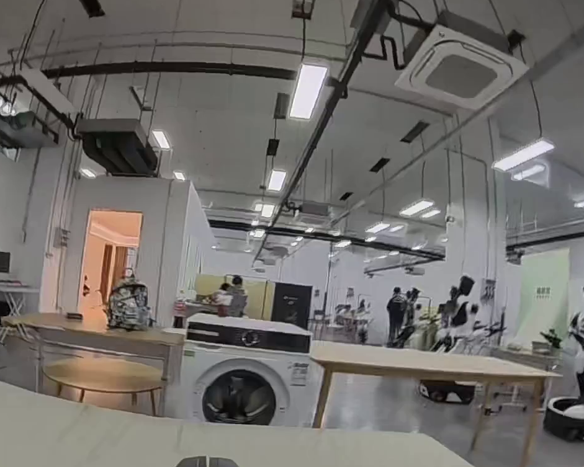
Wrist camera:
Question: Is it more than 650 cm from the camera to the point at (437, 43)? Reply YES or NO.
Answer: NO

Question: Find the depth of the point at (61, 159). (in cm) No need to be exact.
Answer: 560 cm

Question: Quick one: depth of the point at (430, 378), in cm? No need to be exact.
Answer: 166 cm

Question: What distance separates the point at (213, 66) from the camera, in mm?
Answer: 4141 mm

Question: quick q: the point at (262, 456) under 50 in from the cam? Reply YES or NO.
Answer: YES

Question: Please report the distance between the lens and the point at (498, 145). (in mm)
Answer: 6828 mm

